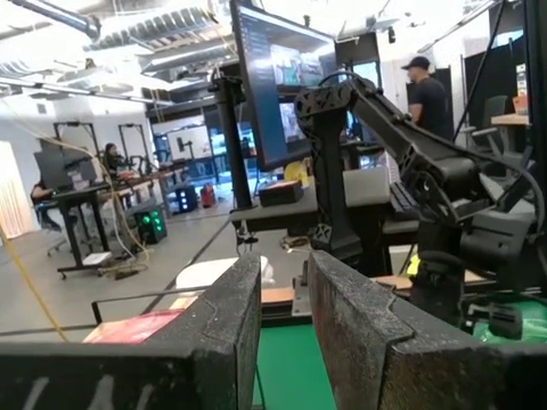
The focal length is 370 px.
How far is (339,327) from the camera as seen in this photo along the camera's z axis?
8.1 cm

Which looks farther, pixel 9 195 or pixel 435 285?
pixel 9 195

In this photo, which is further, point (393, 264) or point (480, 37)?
point (480, 37)

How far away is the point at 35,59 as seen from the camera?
4.407 m

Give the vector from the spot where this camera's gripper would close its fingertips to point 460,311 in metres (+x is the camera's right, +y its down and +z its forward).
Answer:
(0.218, 0.107, 0.338)

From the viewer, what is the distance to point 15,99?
16.651 ft

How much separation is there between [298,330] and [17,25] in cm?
506.1

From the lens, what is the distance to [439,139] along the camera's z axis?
0.481 meters

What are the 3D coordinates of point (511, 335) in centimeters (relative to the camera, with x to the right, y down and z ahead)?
(27.1, 15.0, 43.4)

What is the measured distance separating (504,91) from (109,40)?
439.0 centimetres

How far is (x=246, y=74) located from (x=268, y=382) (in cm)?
70.2

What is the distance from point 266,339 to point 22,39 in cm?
495.8

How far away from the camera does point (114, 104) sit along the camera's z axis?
5391 millimetres

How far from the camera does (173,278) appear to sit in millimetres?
3330

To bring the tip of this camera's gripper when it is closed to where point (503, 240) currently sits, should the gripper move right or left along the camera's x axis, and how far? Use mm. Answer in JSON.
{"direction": "right", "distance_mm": 234}

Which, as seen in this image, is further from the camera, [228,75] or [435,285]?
[228,75]

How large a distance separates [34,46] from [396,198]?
4816 millimetres

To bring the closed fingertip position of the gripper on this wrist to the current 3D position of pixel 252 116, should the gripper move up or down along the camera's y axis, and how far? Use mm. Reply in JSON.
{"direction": "up", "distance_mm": 246}

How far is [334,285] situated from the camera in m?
0.084

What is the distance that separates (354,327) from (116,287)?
3658 millimetres

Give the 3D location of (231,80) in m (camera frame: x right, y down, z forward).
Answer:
(-0.125, -0.368, 1.086)

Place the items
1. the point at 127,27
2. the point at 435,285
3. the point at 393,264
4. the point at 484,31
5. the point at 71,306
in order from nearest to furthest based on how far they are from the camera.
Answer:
the point at 435,285 → the point at 393,264 → the point at 71,306 → the point at 127,27 → the point at 484,31

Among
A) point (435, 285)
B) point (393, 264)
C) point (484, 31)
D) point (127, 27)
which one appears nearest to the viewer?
point (435, 285)

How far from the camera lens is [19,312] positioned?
305.9cm

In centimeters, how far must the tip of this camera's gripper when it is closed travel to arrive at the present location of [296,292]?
69.1

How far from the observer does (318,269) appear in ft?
0.314

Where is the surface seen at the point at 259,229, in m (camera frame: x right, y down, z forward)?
(-0.044, 0.071, 1.071)
